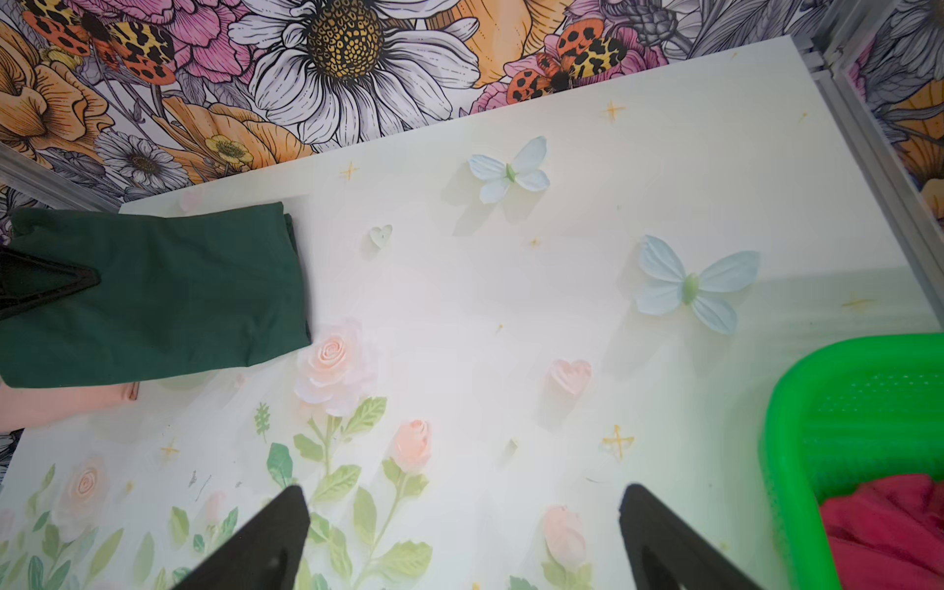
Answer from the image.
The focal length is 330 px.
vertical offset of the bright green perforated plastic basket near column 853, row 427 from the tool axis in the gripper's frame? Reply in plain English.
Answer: It's 0.098 m down.
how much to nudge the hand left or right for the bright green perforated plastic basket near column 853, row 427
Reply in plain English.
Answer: It's 0.294 m right.
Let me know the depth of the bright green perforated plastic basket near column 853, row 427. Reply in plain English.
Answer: The depth is 0.249 m.
